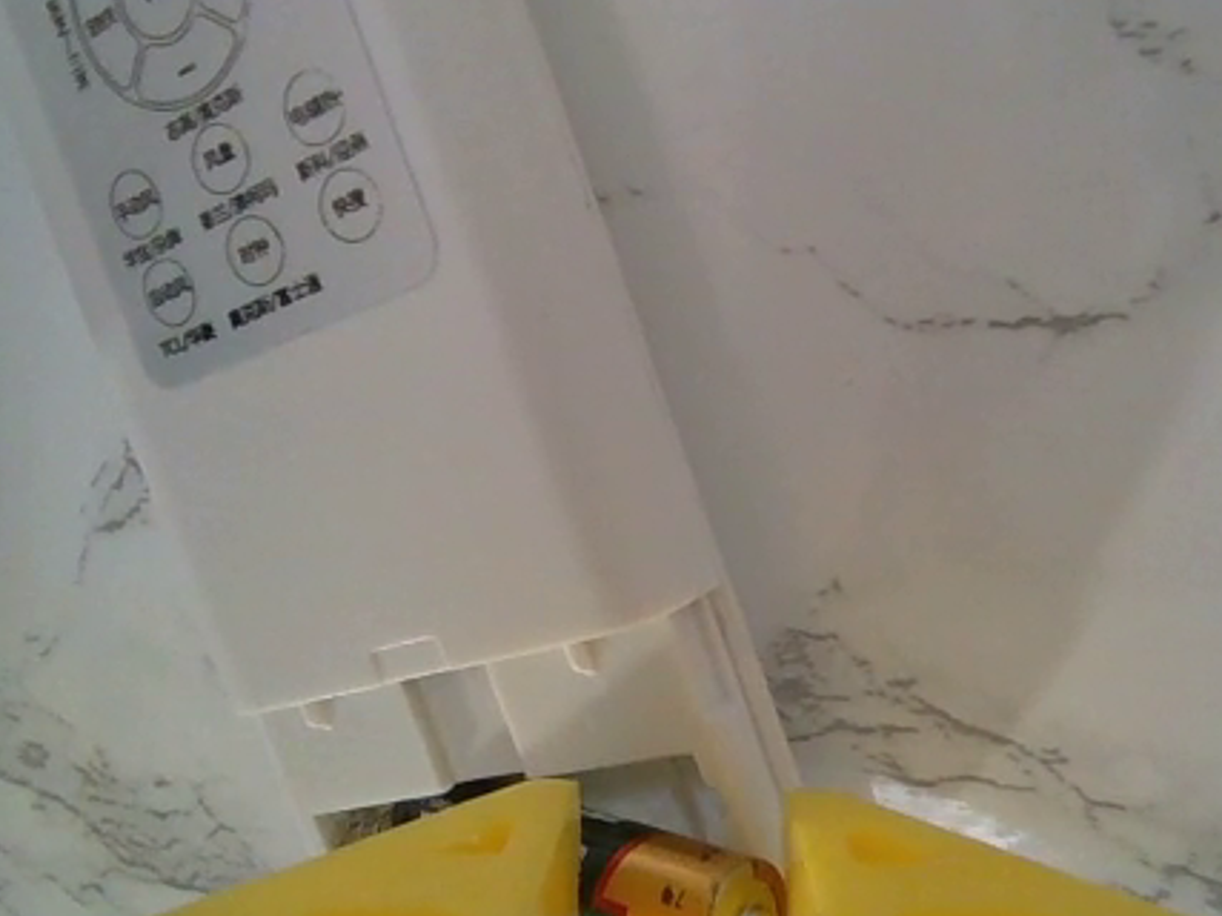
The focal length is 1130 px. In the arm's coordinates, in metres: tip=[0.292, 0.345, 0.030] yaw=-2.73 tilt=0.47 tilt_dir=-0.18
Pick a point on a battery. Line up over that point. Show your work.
Battery: pixel (685, 905)
Spot straight below the gripper: (681, 842)
Error right in the image ≈ 0.002 m
Error up in the image ≈ -0.002 m
Image right, in the arm's axes = (cos(yaw), sin(yaw)) = (cos(-2.73), sin(-2.73)) = (-0.916, -0.400)
Image up, in the arm's axes = (-sin(yaw), cos(yaw)) = (0.400, -0.916)
Move = error right × image right + error up × image up = 0.002 × (-0.916, -0.400) + (-0.002) × (0.400, -0.916) = (-0.003, 0.001) m
New position = tip + move = (0.292, 0.345) + (-0.003, 0.001) = (0.289, 0.346) m
Distance to move = √((-0.003)² + 0.001²) = 0.003 m
Lined up already (within 0.02 m)? 0.003 < 0.02, so yes
